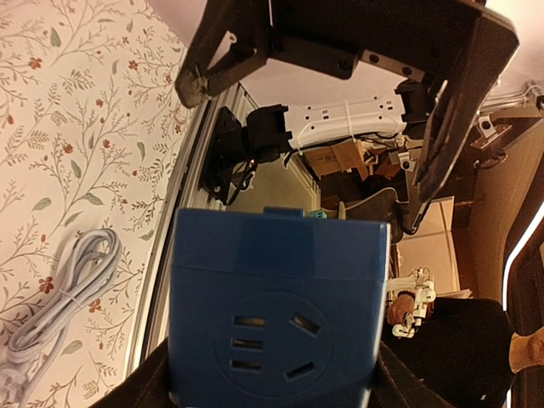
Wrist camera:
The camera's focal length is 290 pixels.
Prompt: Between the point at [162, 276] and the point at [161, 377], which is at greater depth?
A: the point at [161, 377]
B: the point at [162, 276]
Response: B: the point at [162, 276]

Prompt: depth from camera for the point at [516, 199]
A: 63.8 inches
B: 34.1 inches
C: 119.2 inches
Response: C: 119.2 inches

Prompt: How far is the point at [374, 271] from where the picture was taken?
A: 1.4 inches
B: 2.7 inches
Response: B: 2.7 inches

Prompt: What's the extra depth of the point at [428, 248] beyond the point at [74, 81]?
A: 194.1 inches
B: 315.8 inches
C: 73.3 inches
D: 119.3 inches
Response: D: 119.3 inches

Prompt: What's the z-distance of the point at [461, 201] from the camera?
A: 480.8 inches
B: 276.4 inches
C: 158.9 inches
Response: C: 158.9 inches

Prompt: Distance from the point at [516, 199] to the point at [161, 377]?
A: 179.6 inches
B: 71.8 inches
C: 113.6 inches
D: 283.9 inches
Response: A: 179.6 inches

